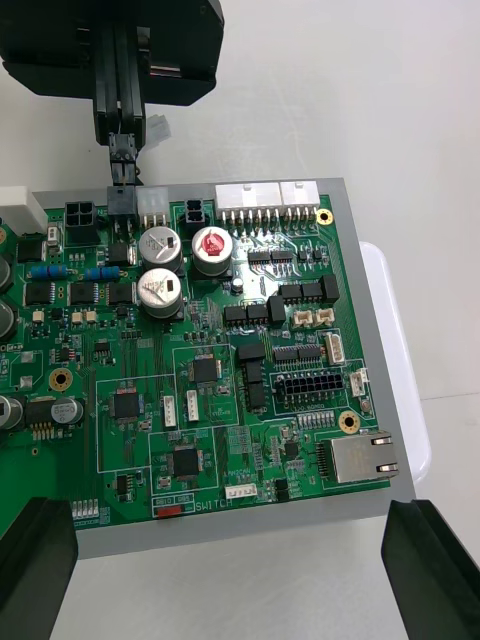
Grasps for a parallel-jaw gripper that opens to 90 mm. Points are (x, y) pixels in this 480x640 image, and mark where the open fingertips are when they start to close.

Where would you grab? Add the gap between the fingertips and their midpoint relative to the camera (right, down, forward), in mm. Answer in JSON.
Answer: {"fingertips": [[305, 417], [307, 355]], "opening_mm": 26, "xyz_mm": [30, 27, 166]}

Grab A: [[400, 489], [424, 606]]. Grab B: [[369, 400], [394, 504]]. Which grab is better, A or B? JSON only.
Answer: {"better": "B", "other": "misses"}

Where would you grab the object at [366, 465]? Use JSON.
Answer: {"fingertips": [[347, 406], [362, 507]]}

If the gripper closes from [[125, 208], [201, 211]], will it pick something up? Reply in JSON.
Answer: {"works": false, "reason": "misses"}

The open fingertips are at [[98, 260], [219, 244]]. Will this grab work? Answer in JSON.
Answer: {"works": false, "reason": "blocked"}

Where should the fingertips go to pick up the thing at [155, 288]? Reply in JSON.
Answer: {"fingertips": [[147, 373], [164, 193]]}

